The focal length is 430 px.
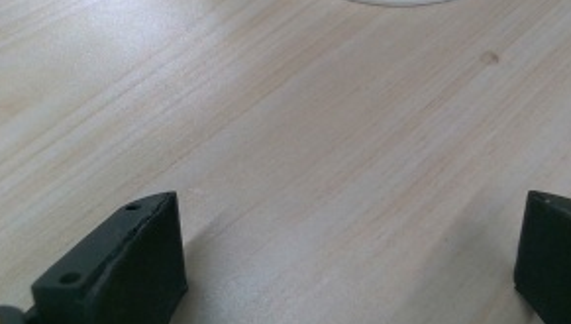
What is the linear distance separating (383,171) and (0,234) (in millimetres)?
106

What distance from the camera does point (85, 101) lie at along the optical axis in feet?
0.461

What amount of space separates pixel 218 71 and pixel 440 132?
0.074 metres

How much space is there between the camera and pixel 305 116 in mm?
134

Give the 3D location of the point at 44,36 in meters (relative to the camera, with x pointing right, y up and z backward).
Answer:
(-0.085, 0.044, -0.157)

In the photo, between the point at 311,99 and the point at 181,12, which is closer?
the point at 311,99

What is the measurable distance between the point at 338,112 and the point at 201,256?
60 mm

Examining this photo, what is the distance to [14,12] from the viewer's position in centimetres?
16.4

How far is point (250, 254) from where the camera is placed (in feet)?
0.363

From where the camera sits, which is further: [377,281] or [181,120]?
[181,120]

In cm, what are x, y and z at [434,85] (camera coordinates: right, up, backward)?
(4.9, 2.5, -13.8)

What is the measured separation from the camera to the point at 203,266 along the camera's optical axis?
0.359 feet

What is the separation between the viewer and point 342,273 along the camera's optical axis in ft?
0.350

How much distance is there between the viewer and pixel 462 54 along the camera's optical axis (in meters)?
0.145

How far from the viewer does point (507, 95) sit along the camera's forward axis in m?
0.135

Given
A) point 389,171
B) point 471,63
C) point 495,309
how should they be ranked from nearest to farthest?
1. point 495,309
2. point 389,171
3. point 471,63

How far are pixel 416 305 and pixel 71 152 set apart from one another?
0.107 meters

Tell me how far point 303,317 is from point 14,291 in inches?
2.86

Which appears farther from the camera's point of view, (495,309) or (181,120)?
(181,120)

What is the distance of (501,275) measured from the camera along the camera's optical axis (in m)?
0.104

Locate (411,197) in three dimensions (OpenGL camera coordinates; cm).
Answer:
(3.5, -1.0, -11.7)

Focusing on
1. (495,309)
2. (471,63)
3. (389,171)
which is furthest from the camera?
(471,63)

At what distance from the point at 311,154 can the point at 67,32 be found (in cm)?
10.0
